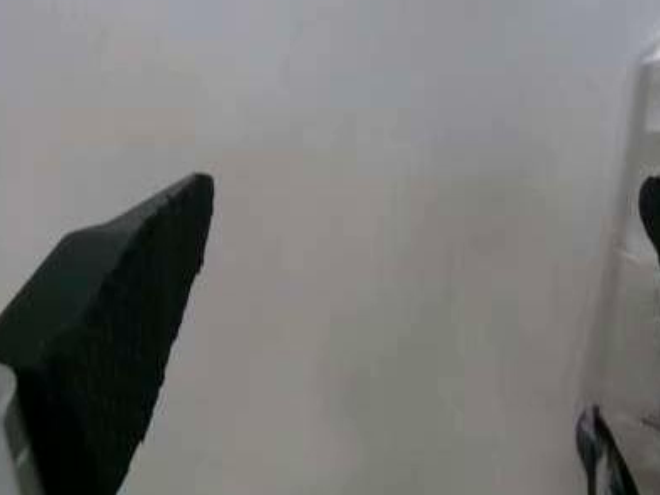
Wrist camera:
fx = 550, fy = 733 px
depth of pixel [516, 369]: 518 millimetres
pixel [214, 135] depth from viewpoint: 511 millimetres
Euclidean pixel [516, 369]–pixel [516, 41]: 232 millimetres
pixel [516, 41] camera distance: 440 millimetres
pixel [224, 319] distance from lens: 560 millimetres
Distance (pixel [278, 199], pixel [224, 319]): 112 millimetres
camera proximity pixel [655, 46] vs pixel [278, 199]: Pixel [655, 46]
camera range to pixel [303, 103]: 488 millimetres
